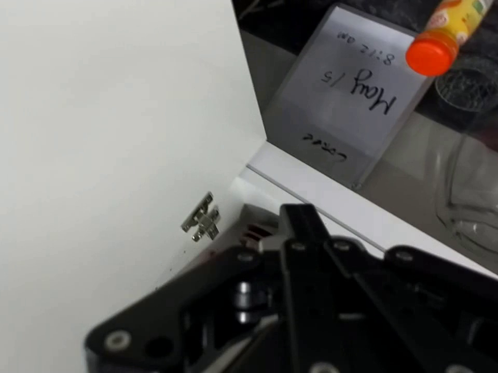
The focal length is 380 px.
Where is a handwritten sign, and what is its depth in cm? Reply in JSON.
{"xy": [354, 92], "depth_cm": 83.3}
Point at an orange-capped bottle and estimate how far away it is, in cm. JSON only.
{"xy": [447, 34], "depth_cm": 58.4}
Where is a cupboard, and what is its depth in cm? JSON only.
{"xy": [339, 201], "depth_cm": 50.1}
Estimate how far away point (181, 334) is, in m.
0.091
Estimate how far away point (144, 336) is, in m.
0.087
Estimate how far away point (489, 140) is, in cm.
72.4
